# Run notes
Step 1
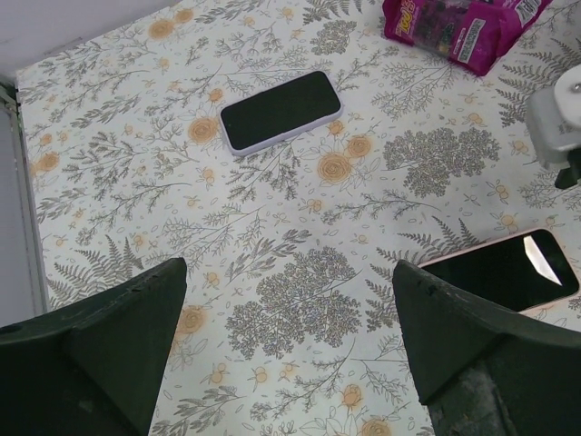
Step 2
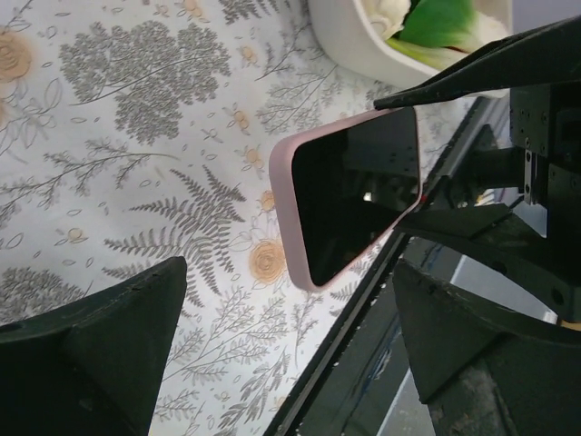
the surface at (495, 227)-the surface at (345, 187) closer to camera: The surface at (345, 187)
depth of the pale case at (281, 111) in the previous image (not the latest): 0.447m
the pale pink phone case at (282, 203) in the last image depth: 0.149m
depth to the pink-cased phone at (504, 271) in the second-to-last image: 0.352m
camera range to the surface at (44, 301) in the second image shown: 0.224m
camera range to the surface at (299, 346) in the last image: 0.355m
